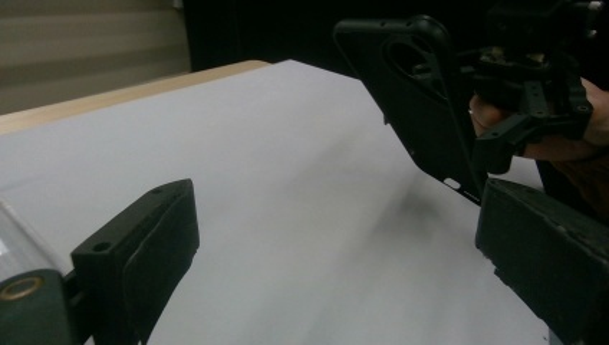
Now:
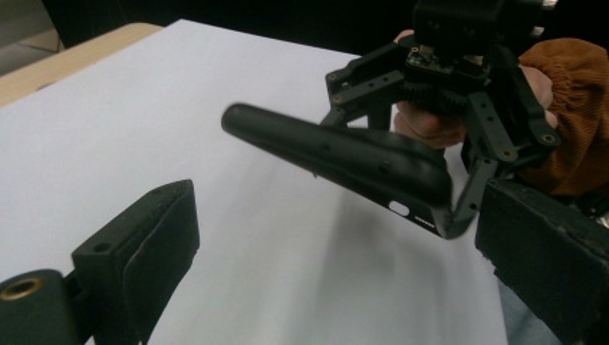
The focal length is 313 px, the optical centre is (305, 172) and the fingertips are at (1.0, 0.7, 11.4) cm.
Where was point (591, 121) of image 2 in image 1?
out of view
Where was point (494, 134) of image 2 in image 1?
[535, 103]
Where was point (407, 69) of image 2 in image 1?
[478, 65]
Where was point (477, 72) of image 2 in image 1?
[534, 65]
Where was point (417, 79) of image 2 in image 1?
[485, 73]
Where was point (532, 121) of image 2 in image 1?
[572, 97]
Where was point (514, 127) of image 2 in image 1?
[560, 107]
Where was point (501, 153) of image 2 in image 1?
[535, 112]
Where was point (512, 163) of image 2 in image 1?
[542, 120]
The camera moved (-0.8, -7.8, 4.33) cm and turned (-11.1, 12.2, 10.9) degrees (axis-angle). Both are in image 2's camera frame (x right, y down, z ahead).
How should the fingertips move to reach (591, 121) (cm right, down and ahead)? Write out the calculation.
In image 1: out of view, so can't triangulate
Estimated depth ~ 25.4 cm
Right of the camera ~ 23.5 cm
Down from the camera ~ -4.2 cm
Offset = (right, down, depth) - fingertips = (23.5, -4.2, 25.4) - (1.0, 0.7, 11.4) = (22.5, -4.9, 14.0) cm
Between the fingers? no
